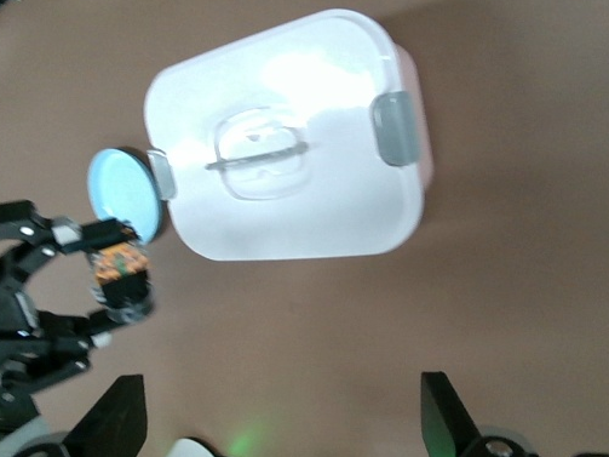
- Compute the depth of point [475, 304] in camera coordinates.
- about 59.7 centimetres
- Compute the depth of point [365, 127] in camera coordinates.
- about 43.8 centimetres
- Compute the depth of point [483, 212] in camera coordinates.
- about 55.5 centimetres
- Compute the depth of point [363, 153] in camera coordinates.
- about 44.7 centimetres
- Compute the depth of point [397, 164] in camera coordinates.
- about 43.0 centimetres
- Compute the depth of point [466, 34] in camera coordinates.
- about 50.4 centimetres
